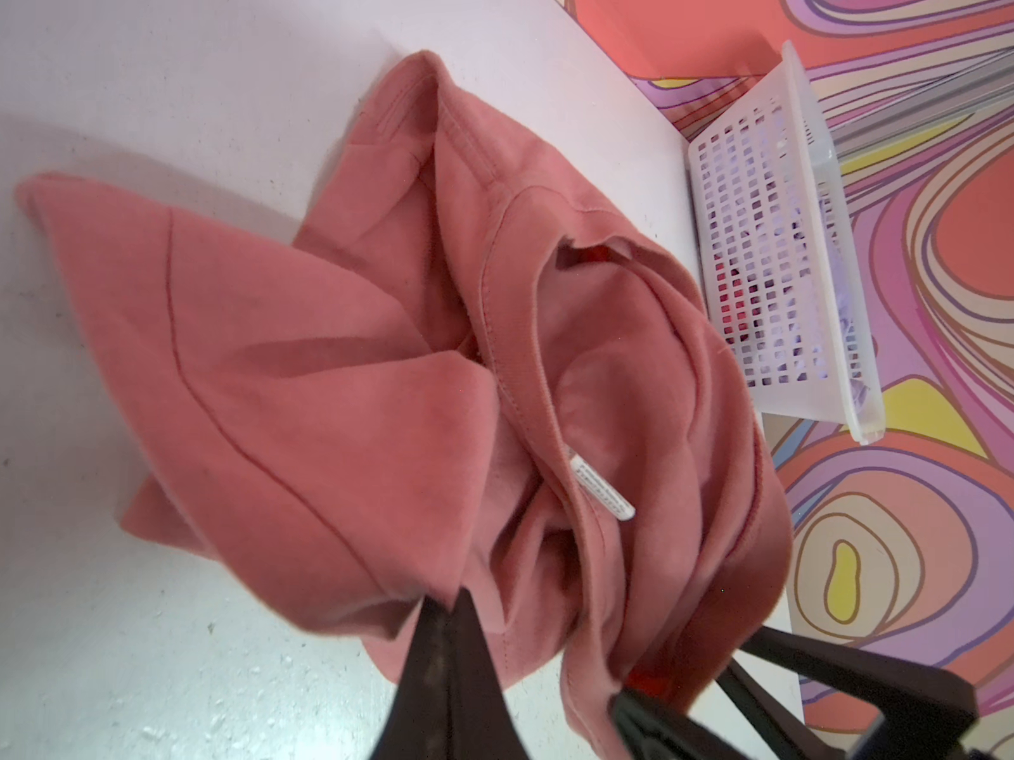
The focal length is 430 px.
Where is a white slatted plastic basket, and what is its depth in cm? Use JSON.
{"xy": [777, 246], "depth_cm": 39.9}
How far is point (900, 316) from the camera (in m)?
0.517
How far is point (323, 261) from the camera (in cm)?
15.2
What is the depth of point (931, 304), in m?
0.499
